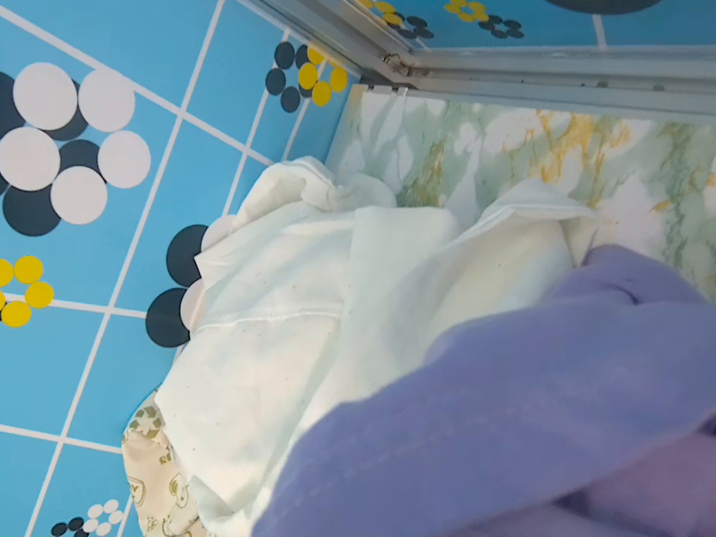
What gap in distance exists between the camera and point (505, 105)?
0.364m

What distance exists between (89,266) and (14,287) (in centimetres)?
5.8

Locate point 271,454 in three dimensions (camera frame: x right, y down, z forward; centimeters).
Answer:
(-4.8, 9.7, 27.9)

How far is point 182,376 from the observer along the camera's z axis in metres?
0.320

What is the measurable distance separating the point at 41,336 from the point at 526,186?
0.362 m

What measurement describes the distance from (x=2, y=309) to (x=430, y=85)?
1.235 ft

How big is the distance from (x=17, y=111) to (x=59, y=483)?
30.3 centimetres

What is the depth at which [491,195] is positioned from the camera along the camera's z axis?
35.7cm

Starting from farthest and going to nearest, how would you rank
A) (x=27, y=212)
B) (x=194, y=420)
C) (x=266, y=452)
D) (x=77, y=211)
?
(x=77, y=211) > (x=27, y=212) > (x=194, y=420) > (x=266, y=452)

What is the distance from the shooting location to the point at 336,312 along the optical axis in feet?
0.953

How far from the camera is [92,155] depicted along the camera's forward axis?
1.188ft

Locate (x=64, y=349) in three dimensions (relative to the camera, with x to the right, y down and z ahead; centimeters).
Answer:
(-24.2, 6.3, 38.8)

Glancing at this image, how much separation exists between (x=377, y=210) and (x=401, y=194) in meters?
0.086

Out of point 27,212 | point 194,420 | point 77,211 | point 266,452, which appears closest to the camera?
point 266,452

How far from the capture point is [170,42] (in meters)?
0.379

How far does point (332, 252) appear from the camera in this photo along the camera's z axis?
0.310m

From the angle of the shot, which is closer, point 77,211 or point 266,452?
point 266,452

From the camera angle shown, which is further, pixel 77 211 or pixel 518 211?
pixel 77 211

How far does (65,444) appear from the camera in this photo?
0.412 meters

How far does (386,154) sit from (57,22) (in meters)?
0.253

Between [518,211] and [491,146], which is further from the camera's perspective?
[491,146]

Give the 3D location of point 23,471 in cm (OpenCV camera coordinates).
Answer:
(-28.6, 16.5, 39.2)

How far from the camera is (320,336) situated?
0.945 ft
